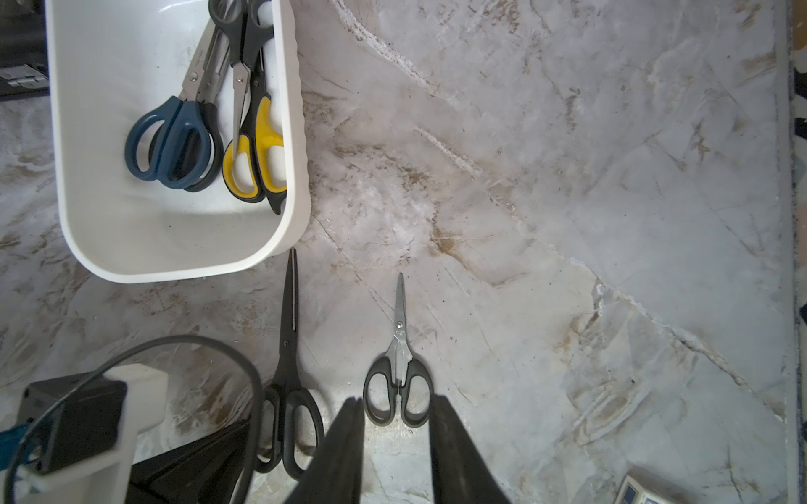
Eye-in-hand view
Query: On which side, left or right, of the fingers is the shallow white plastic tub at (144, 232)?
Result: left
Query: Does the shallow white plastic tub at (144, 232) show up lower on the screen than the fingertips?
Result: no
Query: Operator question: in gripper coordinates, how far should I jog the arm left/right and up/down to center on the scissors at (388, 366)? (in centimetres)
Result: left by 1.0, then down by 10.2
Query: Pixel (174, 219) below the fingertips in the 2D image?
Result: no
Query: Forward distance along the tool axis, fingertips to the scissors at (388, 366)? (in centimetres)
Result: 11.2
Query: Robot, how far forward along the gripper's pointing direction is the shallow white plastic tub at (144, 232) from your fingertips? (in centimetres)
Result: 15.4
